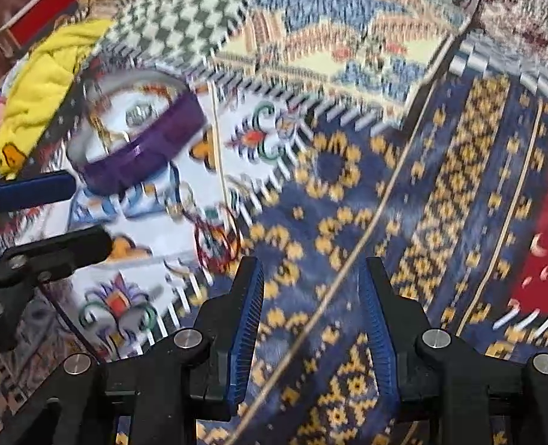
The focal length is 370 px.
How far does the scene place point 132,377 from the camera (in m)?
0.07

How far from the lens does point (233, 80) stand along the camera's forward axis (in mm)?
268

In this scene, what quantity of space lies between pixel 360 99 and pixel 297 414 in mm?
180

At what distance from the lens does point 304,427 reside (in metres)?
0.15

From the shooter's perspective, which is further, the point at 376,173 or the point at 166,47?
the point at 166,47

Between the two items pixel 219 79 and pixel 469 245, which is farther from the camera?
pixel 219 79

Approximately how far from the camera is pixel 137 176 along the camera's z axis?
0.24 m

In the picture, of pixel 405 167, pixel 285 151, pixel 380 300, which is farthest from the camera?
pixel 285 151

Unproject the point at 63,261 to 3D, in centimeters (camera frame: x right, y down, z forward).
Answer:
(-9.3, 2.0, 14.6)

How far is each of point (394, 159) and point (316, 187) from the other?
0.162 feet

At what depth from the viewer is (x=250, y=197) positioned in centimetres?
22.2

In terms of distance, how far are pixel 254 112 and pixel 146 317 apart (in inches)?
6.11

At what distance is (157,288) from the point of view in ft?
0.67

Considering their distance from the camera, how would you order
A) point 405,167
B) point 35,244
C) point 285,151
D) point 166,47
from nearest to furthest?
point 35,244 < point 405,167 < point 285,151 < point 166,47

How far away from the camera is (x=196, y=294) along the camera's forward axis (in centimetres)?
19.8

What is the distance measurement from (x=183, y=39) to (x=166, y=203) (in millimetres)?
173

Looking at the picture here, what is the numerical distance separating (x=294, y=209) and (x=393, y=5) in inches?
7.76

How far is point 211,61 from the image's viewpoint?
28.2cm

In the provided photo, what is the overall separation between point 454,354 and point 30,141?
55.0 centimetres

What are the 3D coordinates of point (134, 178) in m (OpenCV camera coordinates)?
(-0.096, -0.028, 0.239)

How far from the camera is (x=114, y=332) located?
0.19m

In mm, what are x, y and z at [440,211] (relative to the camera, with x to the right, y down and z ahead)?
(93, -5, 194)

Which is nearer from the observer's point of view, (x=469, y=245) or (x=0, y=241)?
(x=469, y=245)
